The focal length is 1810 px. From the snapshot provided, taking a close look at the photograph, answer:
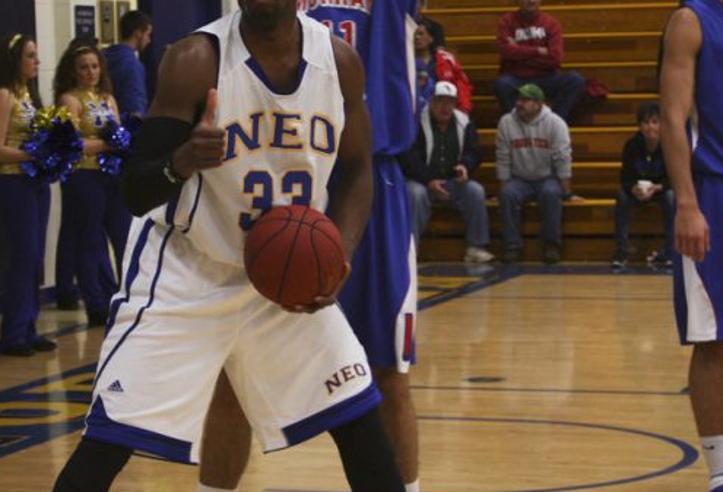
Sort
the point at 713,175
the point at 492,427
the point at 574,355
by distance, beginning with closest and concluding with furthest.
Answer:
the point at 713,175 → the point at 492,427 → the point at 574,355

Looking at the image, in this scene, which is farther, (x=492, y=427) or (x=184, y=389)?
(x=492, y=427)

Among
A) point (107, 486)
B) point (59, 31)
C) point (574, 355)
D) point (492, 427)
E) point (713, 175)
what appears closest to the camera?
point (107, 486)

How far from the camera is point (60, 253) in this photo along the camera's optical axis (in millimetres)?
10355

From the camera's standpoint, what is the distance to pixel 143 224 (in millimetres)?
4027

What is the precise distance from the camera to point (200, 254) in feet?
13.0

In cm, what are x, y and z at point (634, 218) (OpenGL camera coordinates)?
(197, 20, -1297)

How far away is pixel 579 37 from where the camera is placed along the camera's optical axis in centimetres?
1545

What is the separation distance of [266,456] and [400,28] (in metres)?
2.30

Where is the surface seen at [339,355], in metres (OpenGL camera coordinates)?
(-0.05, -0.24, -3.96)

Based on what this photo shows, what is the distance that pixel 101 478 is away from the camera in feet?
12.4

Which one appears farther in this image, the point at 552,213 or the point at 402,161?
the point at 552,213

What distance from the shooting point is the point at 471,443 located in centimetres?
648

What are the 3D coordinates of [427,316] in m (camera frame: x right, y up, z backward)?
(0.37, -0.39, -10.12)

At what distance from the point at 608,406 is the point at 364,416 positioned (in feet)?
11.1

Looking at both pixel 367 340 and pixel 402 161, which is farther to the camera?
pixel 402 161

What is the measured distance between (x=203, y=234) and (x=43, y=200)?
17.9ft

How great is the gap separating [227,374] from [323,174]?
544 millimetres

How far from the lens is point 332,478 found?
588 cm

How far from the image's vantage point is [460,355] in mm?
8665

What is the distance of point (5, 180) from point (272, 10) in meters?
5.50

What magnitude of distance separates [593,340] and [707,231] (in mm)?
4061

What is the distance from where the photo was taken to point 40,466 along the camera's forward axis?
20.3ft
